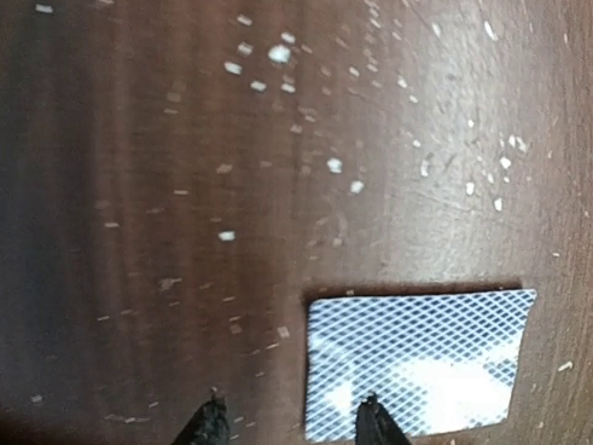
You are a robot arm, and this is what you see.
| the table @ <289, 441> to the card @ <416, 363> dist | 6 cm |
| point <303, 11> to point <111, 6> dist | 7 cm |
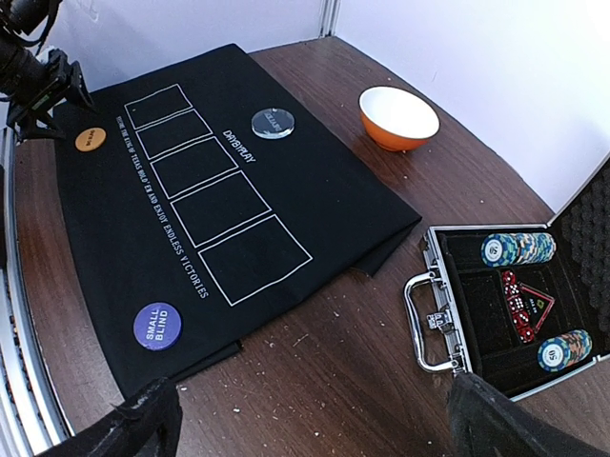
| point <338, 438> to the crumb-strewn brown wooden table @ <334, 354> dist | 8 cm |
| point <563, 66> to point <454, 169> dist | 25 cm |
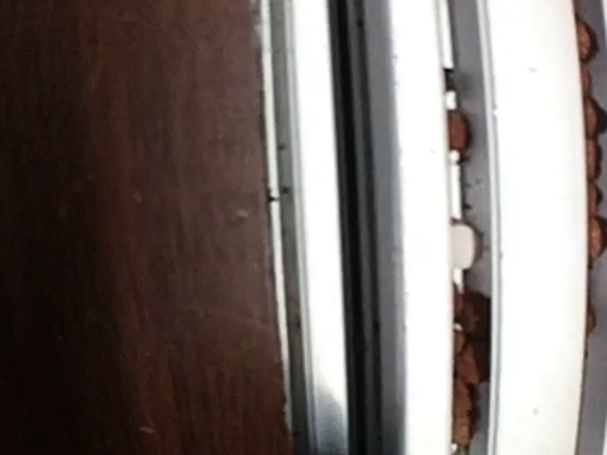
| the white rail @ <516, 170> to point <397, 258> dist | 3 cm |
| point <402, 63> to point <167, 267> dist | 5 cm |
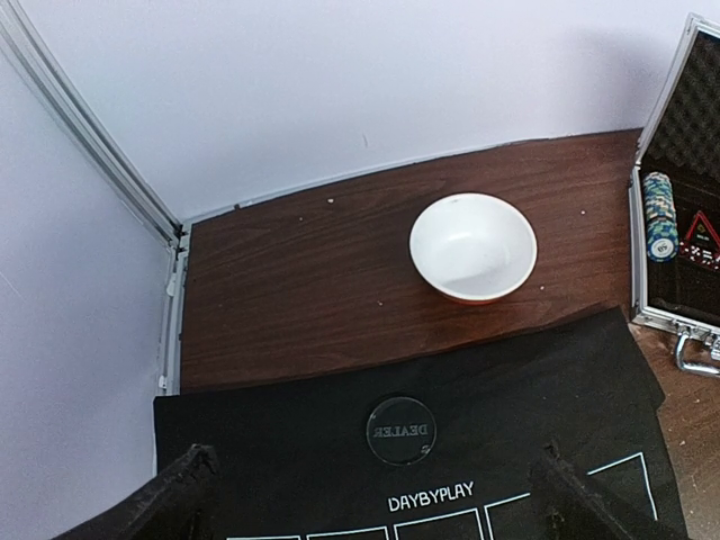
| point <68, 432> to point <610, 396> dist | 49 cm |
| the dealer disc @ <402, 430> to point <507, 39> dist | 42 cm |
